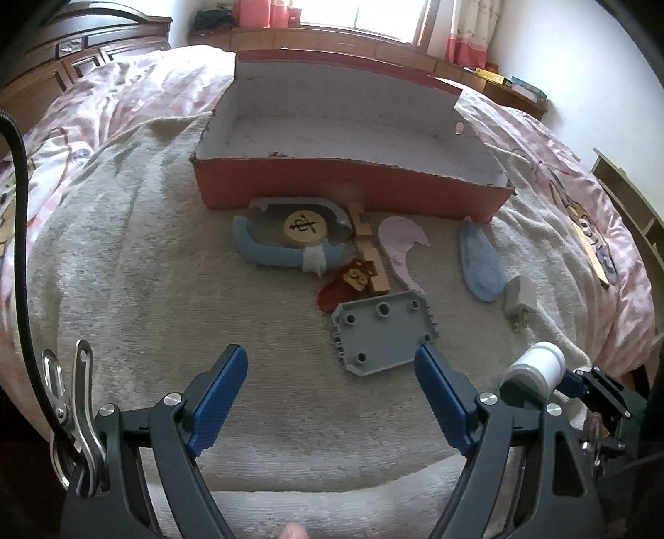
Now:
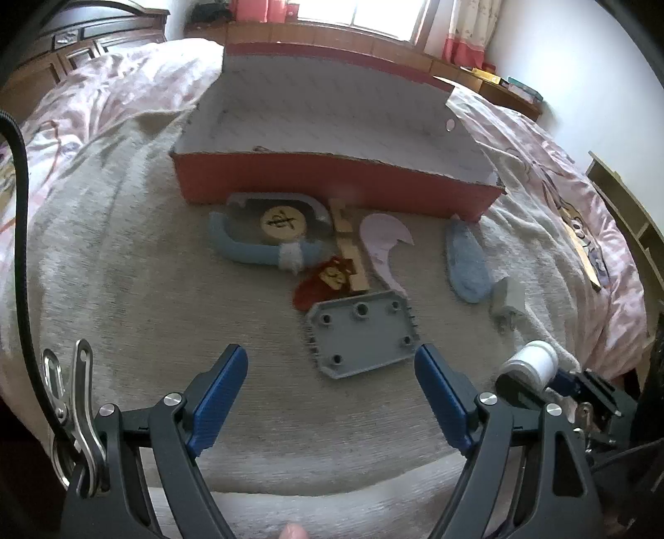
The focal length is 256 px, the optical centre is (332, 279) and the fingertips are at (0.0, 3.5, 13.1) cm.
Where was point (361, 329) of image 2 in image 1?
[383, 328]
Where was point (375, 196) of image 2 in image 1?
[392, 200]
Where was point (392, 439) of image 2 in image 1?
[414, 434]
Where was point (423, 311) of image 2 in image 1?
[441, 310]
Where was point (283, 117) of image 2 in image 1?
[298, 123]
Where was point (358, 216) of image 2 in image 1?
[376, 219]
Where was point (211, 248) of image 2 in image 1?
[235, 251]
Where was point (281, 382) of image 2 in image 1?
[307, 381]
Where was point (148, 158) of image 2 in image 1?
[164, 164]
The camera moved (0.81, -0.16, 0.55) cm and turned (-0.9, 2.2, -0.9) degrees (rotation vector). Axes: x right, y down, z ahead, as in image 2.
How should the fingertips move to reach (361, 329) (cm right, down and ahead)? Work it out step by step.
Same point in image 1: (383, 328)
Lens distortion: too large to triangulate
Depth ≈ 15.0 cm
Right of the camera = (x − centre x) × depth ÷ focal length = (361 − 332) × 15.0 ÷ 256 = 1.7 cm
Down from the camera = (y − centre y) × depth ÷ focal length = (329 − 279) × 15.0 ÷ 256 = 2.9 cm
Offset = (right, down, depth) − fingertips = (1.7, 2.9, 15.0) − (0.0, 3.5, 13.1) = (1.7, -0.6, 1.9) cm
Would the fingertips close on that exact spot? no
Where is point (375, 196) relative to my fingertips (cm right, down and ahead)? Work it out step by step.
Same point in image 1: (392, 200)
Lens distortion: small
With the camera's turn undone = (392, 200) rotated by (0.9, -2.2, 0.9) degrees = (383, 197)
Parallax in x = 383 − 375 = 8 px, too small to triangulate
Depth ≈ 18.5 cm
Right of the camera ≈ 3.2 cm
Down from the camera ≈ -6.2 cm
Offset = (right, down, depth) − fingertips = (3.2, -6.2, 18.5) − (0.0, 3.5, 13.1) = (3.2, -9.7, 5.4) cm
Would the fingertips close on that exact spot? no
